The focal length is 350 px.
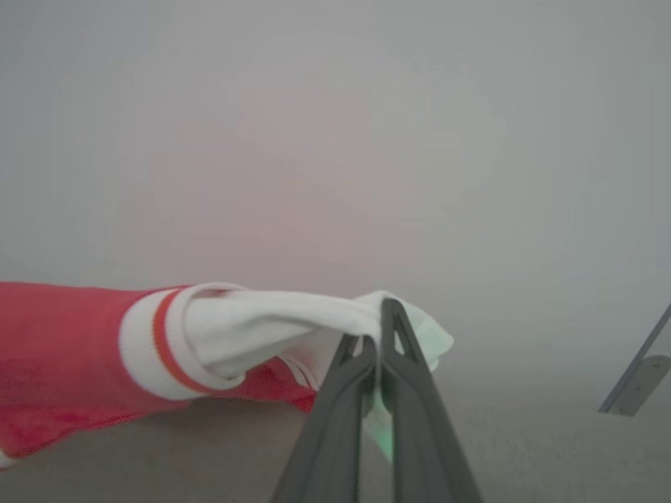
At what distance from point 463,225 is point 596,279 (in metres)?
0.148

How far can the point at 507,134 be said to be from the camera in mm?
269

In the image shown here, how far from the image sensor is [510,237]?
0.312 metres

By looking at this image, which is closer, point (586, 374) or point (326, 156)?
point (326, 156)

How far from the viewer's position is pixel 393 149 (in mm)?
291

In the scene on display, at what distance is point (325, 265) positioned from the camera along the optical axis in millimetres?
362

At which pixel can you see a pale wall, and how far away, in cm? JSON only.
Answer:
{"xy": [344, 105], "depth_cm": 27.9}

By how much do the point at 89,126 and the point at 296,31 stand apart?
0.678ft

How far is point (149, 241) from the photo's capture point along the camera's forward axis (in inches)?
15.08

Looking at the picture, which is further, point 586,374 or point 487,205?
point 586,374

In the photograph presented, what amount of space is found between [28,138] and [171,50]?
178 millimetres

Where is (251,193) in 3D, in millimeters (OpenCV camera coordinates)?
(-78, -54, 332)

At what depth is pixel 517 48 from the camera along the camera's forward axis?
0.238 m

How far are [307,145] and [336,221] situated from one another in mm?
75

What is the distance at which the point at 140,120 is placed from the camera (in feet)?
1.029

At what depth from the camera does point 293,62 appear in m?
0.269

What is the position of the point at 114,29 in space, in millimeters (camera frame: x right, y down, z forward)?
(-171, -173, 278)

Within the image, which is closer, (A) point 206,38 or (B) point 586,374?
(A) point 206,38
